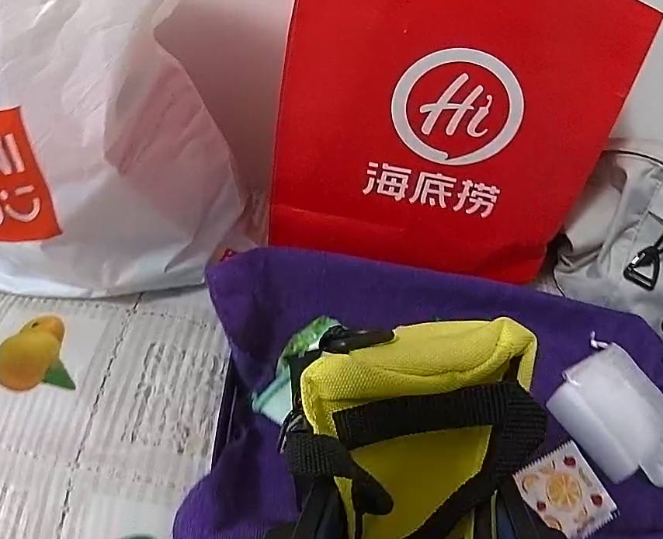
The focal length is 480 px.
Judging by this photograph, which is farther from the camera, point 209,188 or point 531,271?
point 531,271

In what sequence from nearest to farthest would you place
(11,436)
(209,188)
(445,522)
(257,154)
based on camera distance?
(445,522)
(11,436)
(209,188)
(257,154)

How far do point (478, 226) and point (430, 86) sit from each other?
11.8 centimetres

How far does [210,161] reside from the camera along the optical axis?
0.318 metres

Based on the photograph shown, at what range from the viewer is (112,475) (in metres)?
0.238

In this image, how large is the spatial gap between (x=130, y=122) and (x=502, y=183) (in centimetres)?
24.7

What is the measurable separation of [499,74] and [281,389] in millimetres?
233

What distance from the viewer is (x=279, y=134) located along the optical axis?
1.052ft

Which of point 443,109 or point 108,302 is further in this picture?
point 108,302

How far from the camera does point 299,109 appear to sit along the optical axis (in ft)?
1.004

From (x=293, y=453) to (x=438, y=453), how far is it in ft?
0.116

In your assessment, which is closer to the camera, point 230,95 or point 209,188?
point 209,188

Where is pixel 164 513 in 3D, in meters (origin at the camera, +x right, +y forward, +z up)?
(-0.097, 0.227, -0.127)

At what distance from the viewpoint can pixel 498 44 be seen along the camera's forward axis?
26.1cm

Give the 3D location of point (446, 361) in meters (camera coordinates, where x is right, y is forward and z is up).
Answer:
(0.027, 0.110, -0.022)

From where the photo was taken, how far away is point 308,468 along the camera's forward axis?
101 mm

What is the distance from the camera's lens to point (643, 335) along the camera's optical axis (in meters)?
0.338

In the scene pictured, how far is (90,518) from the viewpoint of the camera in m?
0.217

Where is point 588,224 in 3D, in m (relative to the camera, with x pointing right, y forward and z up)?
(0.218, 0.370, 0.047)

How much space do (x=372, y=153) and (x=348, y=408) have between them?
241mm

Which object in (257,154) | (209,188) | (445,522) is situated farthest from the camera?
(257,154)

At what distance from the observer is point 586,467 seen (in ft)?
0.887

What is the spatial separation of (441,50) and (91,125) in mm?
201
